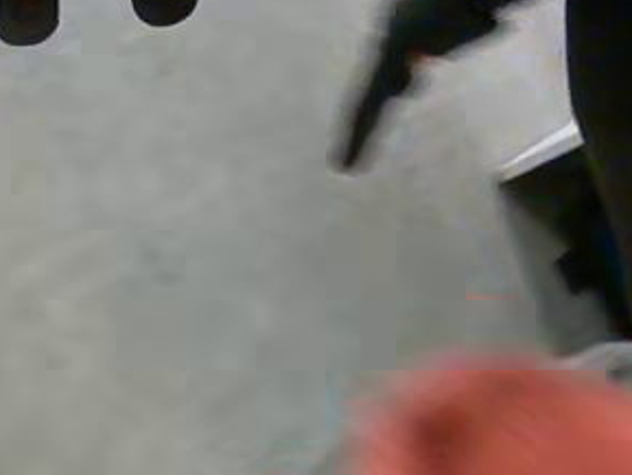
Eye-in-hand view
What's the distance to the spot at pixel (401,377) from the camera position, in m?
1.189 meters.

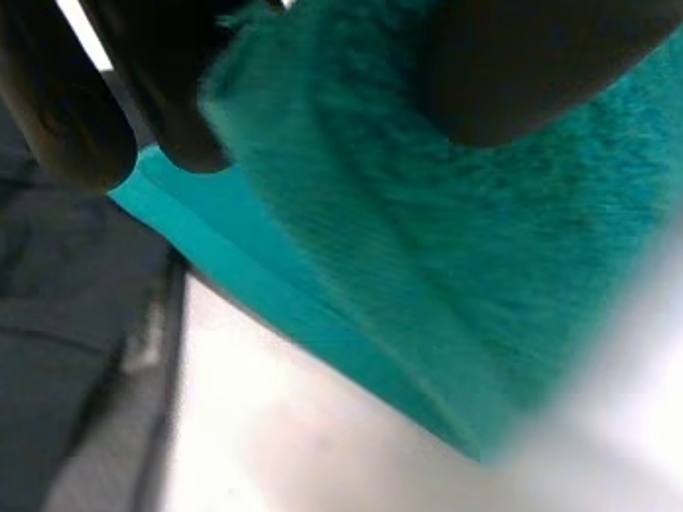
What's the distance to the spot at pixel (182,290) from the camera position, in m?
0.351 meters.

